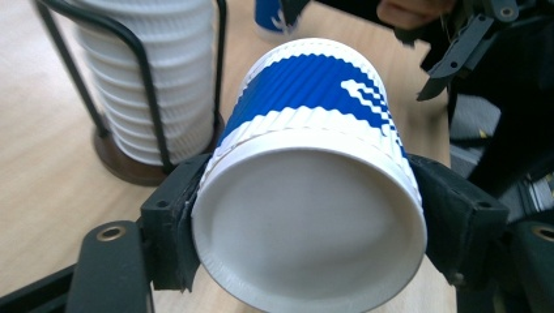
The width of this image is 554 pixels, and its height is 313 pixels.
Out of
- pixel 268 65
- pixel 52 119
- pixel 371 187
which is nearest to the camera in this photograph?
pixel 371 187

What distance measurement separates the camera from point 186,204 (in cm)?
7.4

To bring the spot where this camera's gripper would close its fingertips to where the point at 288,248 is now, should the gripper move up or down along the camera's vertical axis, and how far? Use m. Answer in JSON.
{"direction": "down", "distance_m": 0.017}

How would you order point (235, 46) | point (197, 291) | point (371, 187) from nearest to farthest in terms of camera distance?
1. point (371, 187)
2. point (197, 291)
3. point (235, 46)

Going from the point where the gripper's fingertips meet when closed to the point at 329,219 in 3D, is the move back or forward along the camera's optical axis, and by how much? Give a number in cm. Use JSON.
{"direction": "back", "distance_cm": 4.3}

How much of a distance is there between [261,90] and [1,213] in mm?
217

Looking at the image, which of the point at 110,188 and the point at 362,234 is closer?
the point at 362,234

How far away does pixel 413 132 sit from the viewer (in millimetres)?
326

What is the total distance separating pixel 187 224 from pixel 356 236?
4.4 cm

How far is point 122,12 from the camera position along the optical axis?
13.1 centimetres

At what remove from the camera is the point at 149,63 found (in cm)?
14.7

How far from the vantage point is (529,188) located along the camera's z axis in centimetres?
129.1

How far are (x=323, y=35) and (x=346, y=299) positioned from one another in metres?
0.42

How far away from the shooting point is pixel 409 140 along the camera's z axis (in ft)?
1.04

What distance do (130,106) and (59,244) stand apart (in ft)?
0.34

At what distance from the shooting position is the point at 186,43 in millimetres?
156

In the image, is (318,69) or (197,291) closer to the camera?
(318,69)

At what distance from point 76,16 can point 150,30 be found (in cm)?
3.1

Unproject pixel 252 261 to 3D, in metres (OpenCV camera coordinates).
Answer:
(-0.007, 0.029, 0.077)

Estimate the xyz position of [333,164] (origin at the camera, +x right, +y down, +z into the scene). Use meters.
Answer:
(0.012, 0.002, 0.063)

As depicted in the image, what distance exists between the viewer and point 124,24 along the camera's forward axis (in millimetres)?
136

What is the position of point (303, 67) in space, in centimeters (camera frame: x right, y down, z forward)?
(0.8, -2.7, 8.6)

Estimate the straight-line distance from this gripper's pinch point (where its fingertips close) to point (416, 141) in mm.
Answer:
252

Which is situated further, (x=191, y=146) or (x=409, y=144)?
(x=409, y=144)

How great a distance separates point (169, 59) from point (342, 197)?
13.3 cm

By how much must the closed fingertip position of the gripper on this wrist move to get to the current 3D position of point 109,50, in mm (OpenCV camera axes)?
(-97, -63, 33)

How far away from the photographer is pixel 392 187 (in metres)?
0.06
